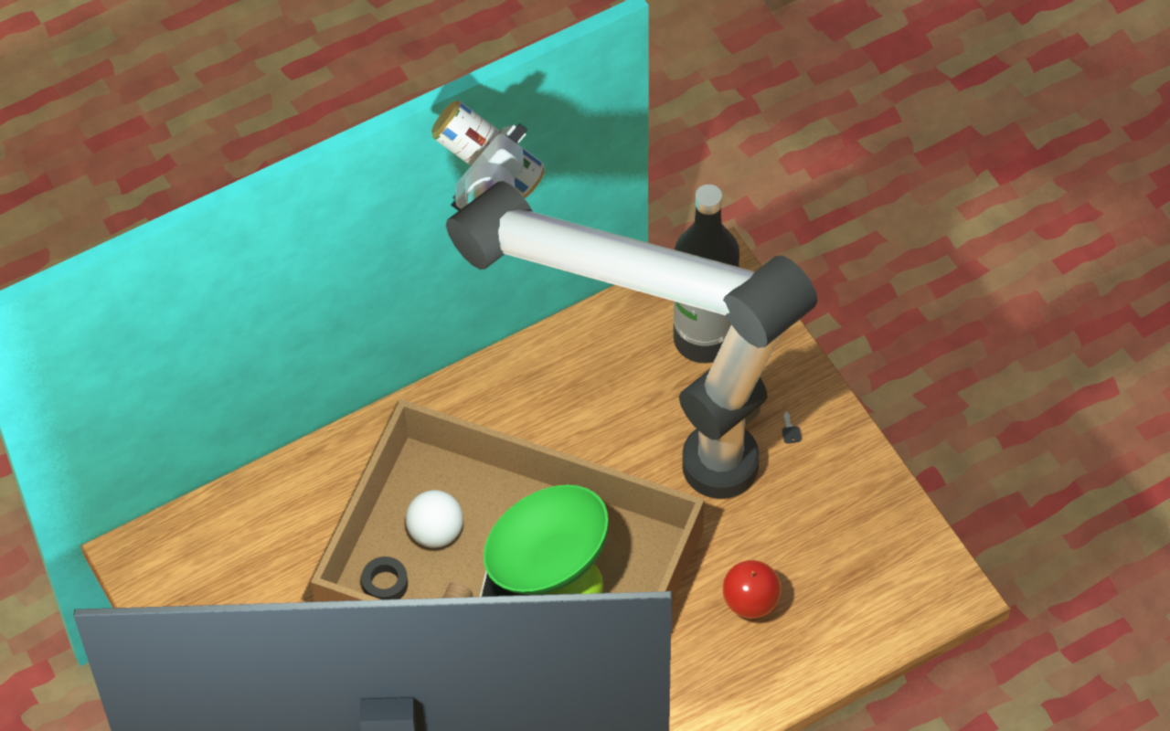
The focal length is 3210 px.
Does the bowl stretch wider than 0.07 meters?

yes

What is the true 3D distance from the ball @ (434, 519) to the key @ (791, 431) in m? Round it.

~0.4 meters

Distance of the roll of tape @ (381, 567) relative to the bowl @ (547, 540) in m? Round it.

~0.2 meters

